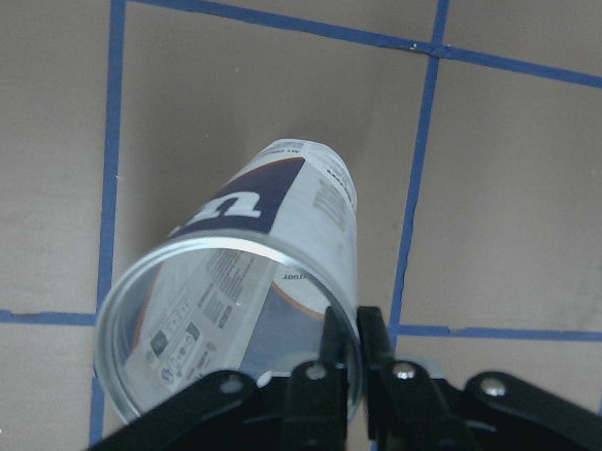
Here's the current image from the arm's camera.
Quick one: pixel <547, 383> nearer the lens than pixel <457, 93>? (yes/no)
no
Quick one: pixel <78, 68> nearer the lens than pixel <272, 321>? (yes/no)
no
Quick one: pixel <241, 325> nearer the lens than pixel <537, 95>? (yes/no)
yes
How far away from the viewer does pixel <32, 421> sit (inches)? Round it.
15
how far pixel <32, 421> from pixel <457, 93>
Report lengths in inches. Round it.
17
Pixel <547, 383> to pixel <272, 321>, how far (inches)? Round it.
17
